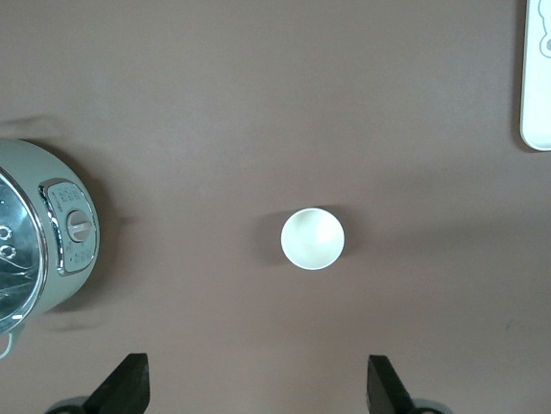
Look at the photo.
L/R offset to the cup @ (313, 234) from the tips?

55 millimeters to the right, approximately.

Work out how far the cup @ (313, 234) is from the camera's viewpoint.

I'd say 536 millimeters.

In the gripper frame, how far must I translate up or down so I'm aligned with the cup @ (313, 234)?

Offset is 29 millimeters up.

